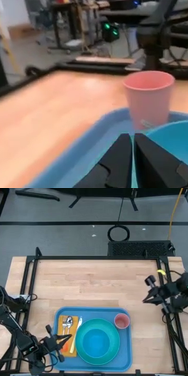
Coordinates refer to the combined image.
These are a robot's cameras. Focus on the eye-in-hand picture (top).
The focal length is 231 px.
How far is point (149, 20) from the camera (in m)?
0.66
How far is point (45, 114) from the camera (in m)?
0.55
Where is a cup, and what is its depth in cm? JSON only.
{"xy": [149, 98], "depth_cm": 38.0}
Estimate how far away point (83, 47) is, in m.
5.14
